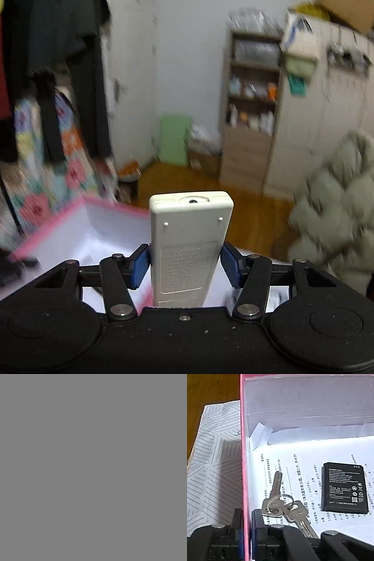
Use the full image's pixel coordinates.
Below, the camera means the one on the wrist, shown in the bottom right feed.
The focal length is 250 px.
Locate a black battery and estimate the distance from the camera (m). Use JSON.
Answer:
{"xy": [343, 487], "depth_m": 0.261}

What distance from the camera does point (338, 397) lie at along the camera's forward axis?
275 millimetres

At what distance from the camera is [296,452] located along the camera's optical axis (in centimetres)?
30.4

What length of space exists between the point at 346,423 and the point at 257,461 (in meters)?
0.122

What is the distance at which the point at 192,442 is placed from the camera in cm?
137.3

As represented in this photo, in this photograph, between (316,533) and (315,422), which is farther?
(315,422)

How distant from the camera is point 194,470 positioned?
28.1 centimetres

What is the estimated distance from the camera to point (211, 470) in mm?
282

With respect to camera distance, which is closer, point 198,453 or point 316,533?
point 316,533

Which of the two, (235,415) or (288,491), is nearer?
(288,491)

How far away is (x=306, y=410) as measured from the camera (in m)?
0.284

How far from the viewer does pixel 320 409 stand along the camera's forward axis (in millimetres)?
285

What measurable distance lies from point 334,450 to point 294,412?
0.234 feet

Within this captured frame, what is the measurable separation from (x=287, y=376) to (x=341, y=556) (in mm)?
211

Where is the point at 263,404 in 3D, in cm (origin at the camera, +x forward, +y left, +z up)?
(27.0, 1.8, 7.1)

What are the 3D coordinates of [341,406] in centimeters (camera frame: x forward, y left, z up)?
(28.6, -7.4, 7.2)

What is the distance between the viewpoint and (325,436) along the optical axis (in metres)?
0.316

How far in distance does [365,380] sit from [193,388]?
1808mm
